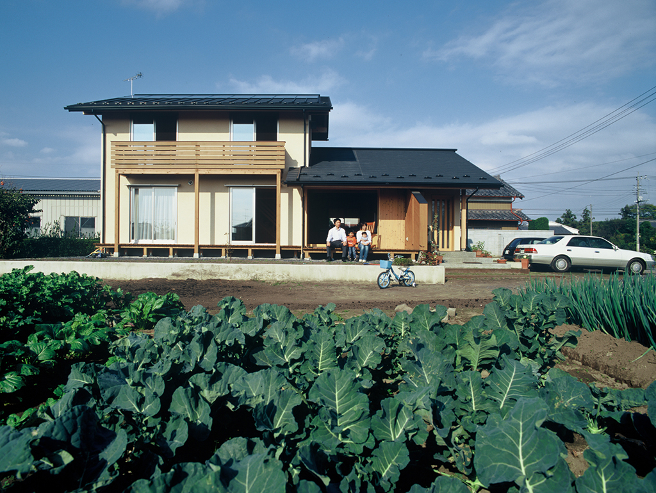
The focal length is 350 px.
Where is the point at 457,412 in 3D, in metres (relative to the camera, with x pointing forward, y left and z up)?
(1.57, -0.58, -0.73)

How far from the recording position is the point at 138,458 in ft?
4.36

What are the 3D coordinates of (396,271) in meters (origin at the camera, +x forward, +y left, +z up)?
(9.63, -1.87, -0.67)

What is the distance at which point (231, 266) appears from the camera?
385 inches

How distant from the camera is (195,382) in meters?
1.55

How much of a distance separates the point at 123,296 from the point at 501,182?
41.6 ft

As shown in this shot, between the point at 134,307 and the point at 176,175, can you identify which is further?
the point at 176,175

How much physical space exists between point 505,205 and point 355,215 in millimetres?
19346

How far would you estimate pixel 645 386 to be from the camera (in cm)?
286

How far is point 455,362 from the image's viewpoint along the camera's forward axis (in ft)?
7.20

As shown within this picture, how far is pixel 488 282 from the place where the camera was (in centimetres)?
995

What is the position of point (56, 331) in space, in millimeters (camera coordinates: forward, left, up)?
(2830, 2174, -684)

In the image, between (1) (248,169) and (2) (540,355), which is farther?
(1) (248,169)

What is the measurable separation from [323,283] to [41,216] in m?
19.2

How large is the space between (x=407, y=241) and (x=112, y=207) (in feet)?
38.9

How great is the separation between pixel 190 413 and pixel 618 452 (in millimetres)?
1440

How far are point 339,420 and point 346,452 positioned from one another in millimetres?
127

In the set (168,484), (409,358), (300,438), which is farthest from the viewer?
(409,358)

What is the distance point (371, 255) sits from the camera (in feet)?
45.7

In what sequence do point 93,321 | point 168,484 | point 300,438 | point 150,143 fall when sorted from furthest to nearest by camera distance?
point 150,143
point 93,321
point 300,438
point 168,484

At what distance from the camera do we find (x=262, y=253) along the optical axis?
1422 centimetres

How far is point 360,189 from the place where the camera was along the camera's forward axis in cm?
1411

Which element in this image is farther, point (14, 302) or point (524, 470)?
point (14, 302)
